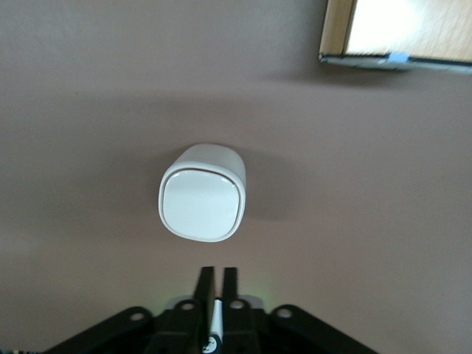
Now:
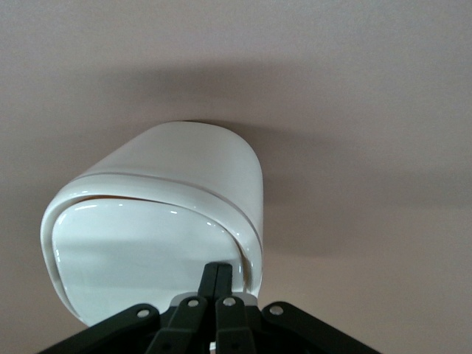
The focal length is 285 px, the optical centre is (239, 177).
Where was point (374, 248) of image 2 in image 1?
[301, 214]
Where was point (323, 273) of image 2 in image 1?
[275, 229]
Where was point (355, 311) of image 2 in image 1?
[294, 255]
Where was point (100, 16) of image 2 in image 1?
[175, 94]
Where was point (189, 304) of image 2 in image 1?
on the gripper
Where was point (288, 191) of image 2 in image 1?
[257, 181]
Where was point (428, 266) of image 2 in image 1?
[329, 226]
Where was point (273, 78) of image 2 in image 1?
[252, 126]
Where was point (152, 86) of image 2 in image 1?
[194, 126]
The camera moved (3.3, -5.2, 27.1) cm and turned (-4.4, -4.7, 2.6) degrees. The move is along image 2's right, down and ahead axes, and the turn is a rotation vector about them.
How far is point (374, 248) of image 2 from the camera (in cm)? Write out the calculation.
In image 1: (301, 214)
Lens distortion: small
Without the rotation = (301, 214) rotated by (4.4, 4.7, -2.6) degrees = (327, 189)
Parallax in y = 189 - 248 = -59 px
Pixels from centre = 189 - 177 = 12 px
Depth = (focal length × move down - pixels from centre × move ahead) / parallax = (285 × (-5.2) - 12 × 27.1) / (-59) = (-1482 - 325.2) / (-59) = -1807.2 / (-59) = 30.6 cm
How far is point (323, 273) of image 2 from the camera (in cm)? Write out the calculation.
In image 1: (275, 229)
Lens distortion: small
Without the rotation = (275, 229) rotated by (4.4, 4.7, -2.6) degrees = (300, 205)
Parallax in y = 205 - 273 = -68 px
Pixels from centre = 205 - 177 = 28 px
Depth = (focal length × move down - pixels from centre × move ahead) / parallax = (285 × (-5.2) - 28 × 27.1) / (-68) = (-1482 - 758.8) / (-68) = -2240.8 / (-68) = 33.0 cm
